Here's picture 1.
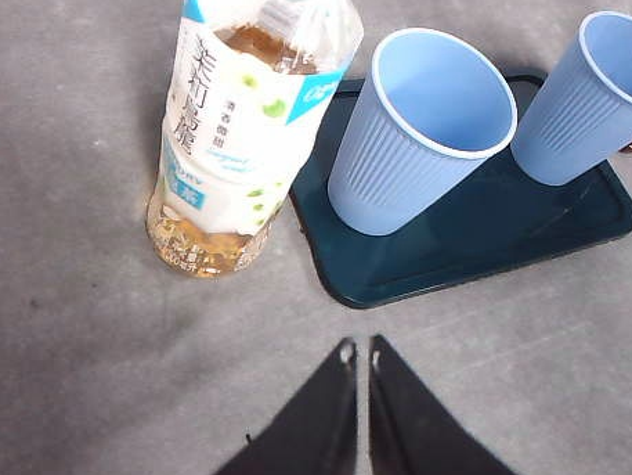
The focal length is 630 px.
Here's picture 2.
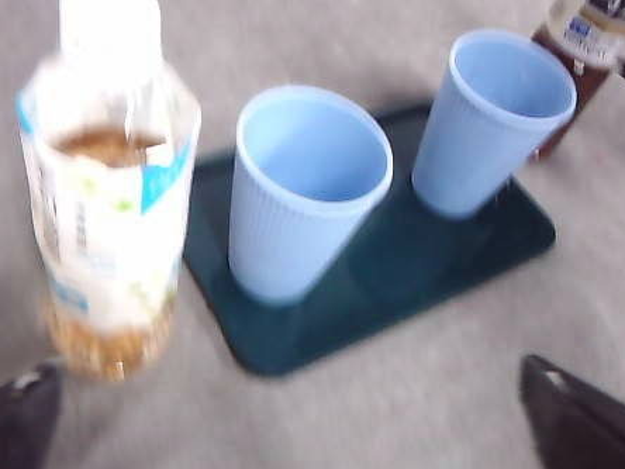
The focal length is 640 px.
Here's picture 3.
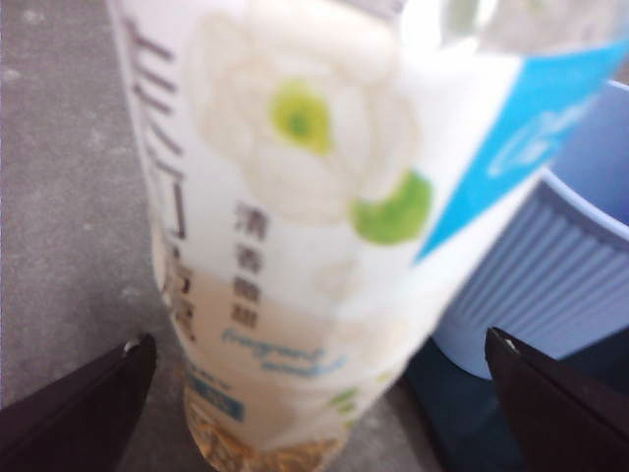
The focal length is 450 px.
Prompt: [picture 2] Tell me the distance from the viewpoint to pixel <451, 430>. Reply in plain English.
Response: Pixel <451, 430> sits about 371 millimetres away.

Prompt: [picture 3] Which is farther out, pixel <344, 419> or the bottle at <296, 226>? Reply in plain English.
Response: That's pixel <344, 419>.

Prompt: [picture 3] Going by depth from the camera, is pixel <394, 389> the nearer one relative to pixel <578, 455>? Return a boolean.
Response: False

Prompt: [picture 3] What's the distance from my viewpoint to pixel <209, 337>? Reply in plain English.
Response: It's roughly 76 millimetres from the lens.

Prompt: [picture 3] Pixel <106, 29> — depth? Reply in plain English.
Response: The camera is 315 millimetres from pixel <106, 29>.

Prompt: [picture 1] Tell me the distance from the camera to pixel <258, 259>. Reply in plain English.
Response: That's 359 millimetres.

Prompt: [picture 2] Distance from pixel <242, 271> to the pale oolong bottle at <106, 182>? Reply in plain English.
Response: ~166 millimetres

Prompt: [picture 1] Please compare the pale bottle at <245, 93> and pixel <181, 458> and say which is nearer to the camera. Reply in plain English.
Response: The pale bottle at <245, 93> is closest.

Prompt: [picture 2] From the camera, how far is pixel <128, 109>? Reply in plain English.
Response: About 213 millimetres.

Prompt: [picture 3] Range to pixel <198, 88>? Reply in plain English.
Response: Depth: 44 millimetres.

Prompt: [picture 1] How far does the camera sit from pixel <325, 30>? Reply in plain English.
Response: 211 millimetres, roughly.

